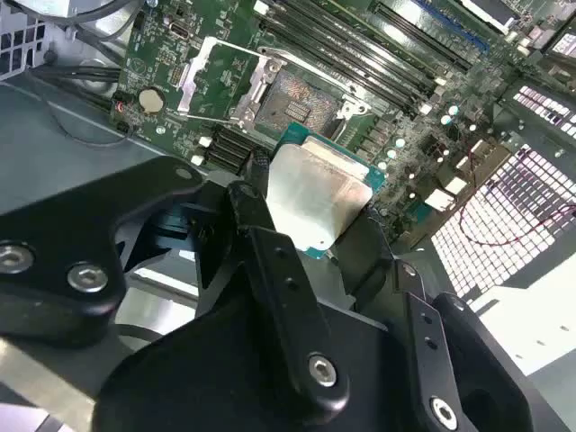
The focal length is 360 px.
Operator: Next: the spot at 40,47 or the spot at 536,286, which is closer to the camera?
Robot: the spot at 536,286
Operator: From this vantage point, how far off is the spot at 467,246?
Robot: ~29.1 centimetres
Operator: Okay, the cpu cover at pixel 211,76 versus the spot at 565,216: which one's closer to the camera?
Robot: the spot at 565,216
Operator: For this image, determine the depth of the spot at 193,361.
Robot: ~6.2 centimetres
Operator: From where the camera stands, is the spot at 218,206 or the spot at 139,24 closer?
Robot: the spot at 218,206
Operator: In three-dimensional space, how far apart are the cpu cover at pixel 211,76 and the spot at 218,206?
Robot: ~21.9 centimetres
